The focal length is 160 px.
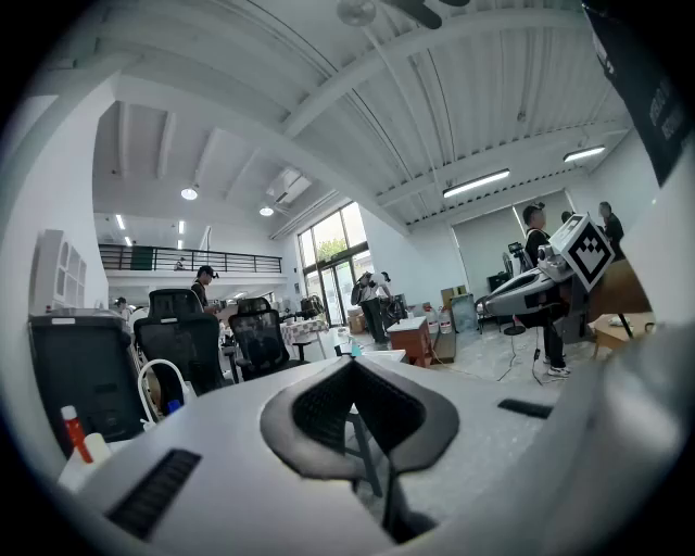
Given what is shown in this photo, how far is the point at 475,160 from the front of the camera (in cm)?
183.3

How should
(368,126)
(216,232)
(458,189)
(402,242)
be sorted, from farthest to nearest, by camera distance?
(216,232) > (402,242) > (458,189) > (368,126)

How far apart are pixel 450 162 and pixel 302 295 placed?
6508 millimetres

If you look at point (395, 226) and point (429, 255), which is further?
point (429, 255)

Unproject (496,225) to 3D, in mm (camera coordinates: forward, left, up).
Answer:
(3287, -3793, 1333)

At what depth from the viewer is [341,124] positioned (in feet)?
4.304

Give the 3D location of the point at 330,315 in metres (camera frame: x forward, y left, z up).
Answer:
(6.277, 0.727, -1.503)

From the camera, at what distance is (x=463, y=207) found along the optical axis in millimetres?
3568

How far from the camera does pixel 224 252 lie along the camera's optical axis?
18.480 ft

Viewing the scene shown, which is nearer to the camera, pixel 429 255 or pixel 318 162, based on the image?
pixel 318 162

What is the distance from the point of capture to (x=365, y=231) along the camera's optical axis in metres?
5.239

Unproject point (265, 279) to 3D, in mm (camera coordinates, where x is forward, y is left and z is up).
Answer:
(6729, 3663, -116)

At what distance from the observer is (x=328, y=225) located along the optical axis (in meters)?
6.428

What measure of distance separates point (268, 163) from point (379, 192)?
177.17 inches

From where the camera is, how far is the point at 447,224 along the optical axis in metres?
3.925

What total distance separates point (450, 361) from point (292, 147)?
3356 mm

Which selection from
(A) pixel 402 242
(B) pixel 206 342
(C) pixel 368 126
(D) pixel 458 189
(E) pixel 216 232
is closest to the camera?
(B) pixel 206 342

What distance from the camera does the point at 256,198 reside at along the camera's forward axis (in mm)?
6133

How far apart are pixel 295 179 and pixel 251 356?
5555 millimetres

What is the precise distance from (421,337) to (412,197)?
261.8 centimetres

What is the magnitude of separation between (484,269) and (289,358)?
4.624 m

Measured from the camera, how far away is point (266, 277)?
22.225 feet

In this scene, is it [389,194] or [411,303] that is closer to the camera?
[389,194]
